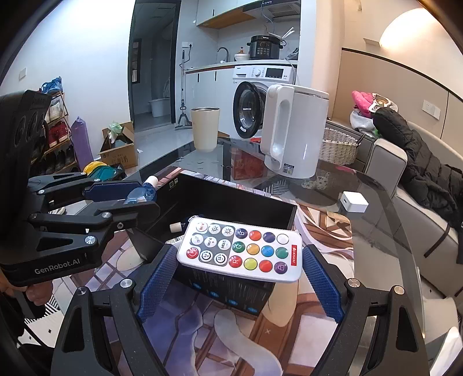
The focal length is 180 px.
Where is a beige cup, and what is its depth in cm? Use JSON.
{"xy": [205, 118], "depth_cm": 44.2}
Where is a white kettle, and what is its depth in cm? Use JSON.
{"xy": [296, 111], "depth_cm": 33.5}
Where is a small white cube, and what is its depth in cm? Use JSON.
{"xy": [354, 201], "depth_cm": 31.7}
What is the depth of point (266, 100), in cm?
30.8
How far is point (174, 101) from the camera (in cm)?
213.3
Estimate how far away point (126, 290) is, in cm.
6.2
